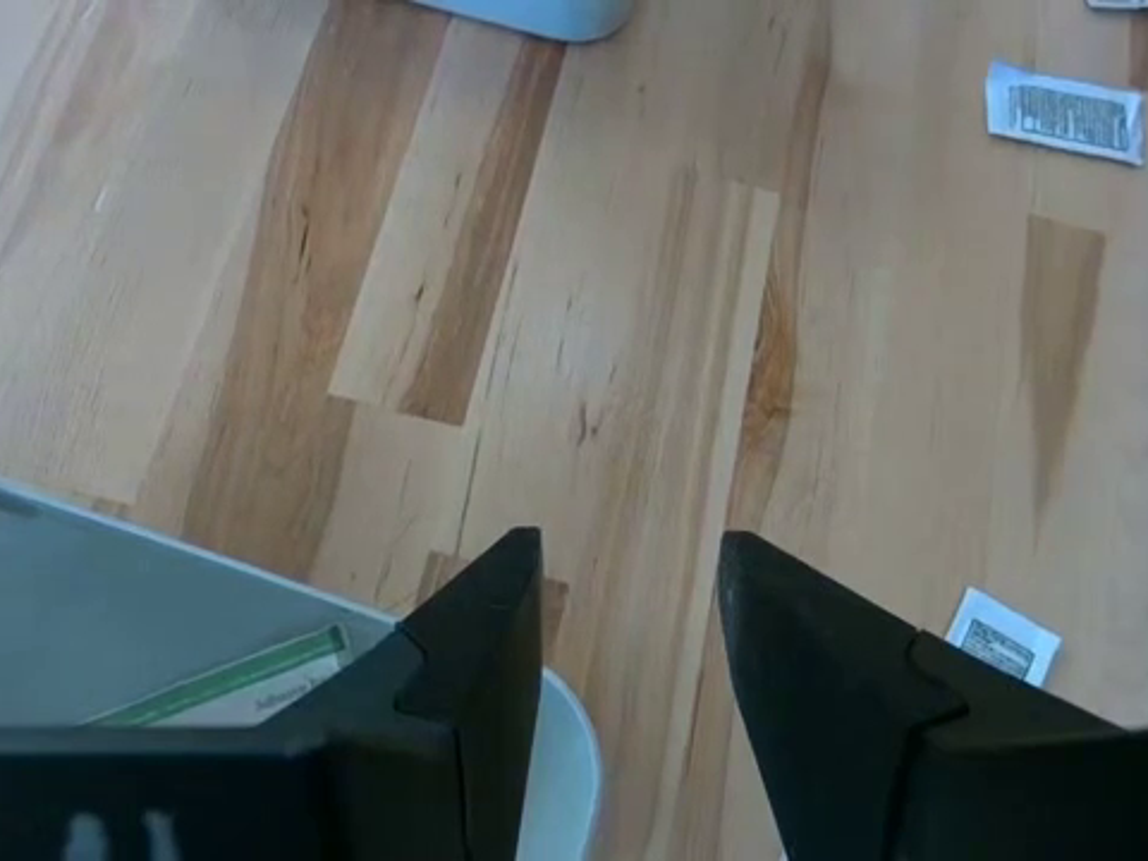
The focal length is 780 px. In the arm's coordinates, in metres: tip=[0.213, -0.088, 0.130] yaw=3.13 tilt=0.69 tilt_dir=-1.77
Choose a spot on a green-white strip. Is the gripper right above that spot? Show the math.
Green-white strip: at (319, 644)
Going straight down, the gripper lands at: (540, 642)
Gap right in the picture ≈ -0.064 m
Gap up in the picture ≈ -0.002 m
Picture right, in the arm's axes = (cos(yaw), sin(yaw)) = (cos(3.13), sin(3.13)) = (-1.000, 0.012)
Picture up, in the arm's axes = (-sin(yaw), cos(yaw)) = (-0.012, -1.000)
Move = gap right × picture right + gap up × picture up = -0.064 × (-1.000, 0.012) + (-0.002) × (-0.012, -1.000) = (0.064, 0.001) m
New position = tip + move = (0.213, -0.088) + (0.064, 0.001) = (0.277, -0.087) m
Length of the move = √(0.064² + 0.001²) = 0.064 m
Lined up (within 0.02 m)? 0.064 ≥ 0.02, so no
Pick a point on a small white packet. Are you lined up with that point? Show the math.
Small white packet: at (1079, 118)
Going straight down, the gripper lands at: (540, 642)
Gap right in the picture ≈ 0.208 m
Gap up in the picture ≈ 0.199 m
Picture right, in the arm's axes = (cos(yaw), sin(yaw)) = (cos(3.13), sin(3.13)) = (-1.000, 0.012)
Picture up, in the arm's axes = (-sin(yaw), cos(yaw)) = (-0.012, -1.000)
Move = gap right × picture right + gap up × picture up = 0.208 × (-1.000, 0.012) + 0.199 × (-0.012, -1.000) = (-0.210, -0.197) m
New position = tip + move = (0.213, -0.088) + (-0.210, -0.197) = (0.003, -0.285) m
Length of the move = √((-0.210)² + (-0.197)²) = 0.288 m
Lined up (within 0.02 m)? 0.288 ≥ 0.02, so no
